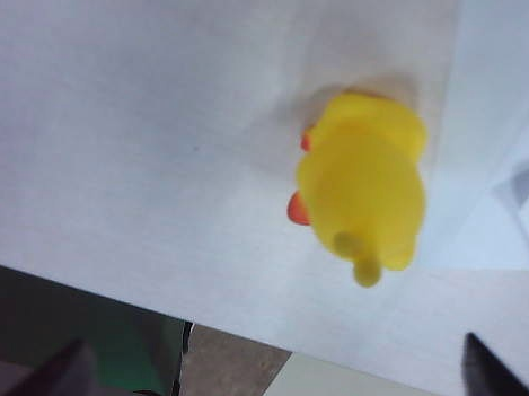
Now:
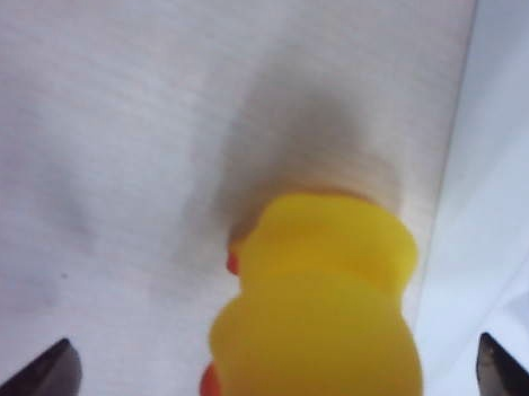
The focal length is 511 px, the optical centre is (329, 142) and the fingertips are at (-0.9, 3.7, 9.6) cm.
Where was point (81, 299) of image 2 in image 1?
[206, 166]
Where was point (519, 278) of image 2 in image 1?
[501, 167]
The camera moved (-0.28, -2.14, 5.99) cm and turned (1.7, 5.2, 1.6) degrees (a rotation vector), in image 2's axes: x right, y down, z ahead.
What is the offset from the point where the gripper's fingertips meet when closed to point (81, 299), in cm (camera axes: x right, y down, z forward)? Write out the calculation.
Same point in image 1: (206, 166)
Lens distortion: small
With the camera's turn undone = (206, 166) rotated by (-1.7, -5.2, -1.6) degrees = (156, 186)
Disparity in y = 186 − 299 = -113 px
Pixels from centre = 186 − 142 = 44 px
Depth = (focal length × move down − pixels from centre × move ahead) ÷ disparity = (511 × (-2.14) − 44 × 5.99) ÷ (-113) = (-1093.54 − 263.56) ÷ (-113) = -1357.1 ÷ (-113) = 12.0 cm
Right of the camera = (x − centre x) × depth ÷ focal length = (81 − 329) × 12.0 ÷ 511 = -5.8 cm
Down from the camera = (y − centre y) × depth ÷ focal length = (299 − 142) × 12.0 ÷ 511 = 3.7 cm
From the fingertips = (right, down, depth) − fingertips = (-5.8, 3.7, 12.0) − (-0.9, 3.7, 9.6) = (-4.9, 0.0, 2.4) cm
Would the fingertips close on that exact spot? no
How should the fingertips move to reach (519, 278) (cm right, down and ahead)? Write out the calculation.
Same point in image 1: (501, 167)
Lens distortion: small
With the camera's turn undone = (501, 167) rotated by (-1.7, -5.2, -1.6) degrees = (452, 177)
Disparity in y = 177 − 278 = -101 px
Pixels from centre = 177 − 142 = 35 px
Depth = (focal length × move down − pixels from centre × move ahead) ÷ disparity = (511 × (-2.14) − 35 × 5.99) ÷ (-101) = (-1093.54 − 209.65) ÷ (-101) = -1303.19 ÷ (-101) = 12.9 cm
Right of the camera = (x − centre x) × depth ÷ focal length = (519 − 329) × 12.9 ÷ 511 = 4.8 cm
Down from the camera = (y − centre y) × depth ÷ focal length = (278 − 142) × 12.9 ÷ 511 = 3.4 cm
From the fingertips = (right, down, depth) − fingertips = (4.8, 3.4, 12.9) − (-0.9, 3.7, 9.6) = (5.7, -0.3, 3.3) cm
Would the fingertips close on that exact spot? no
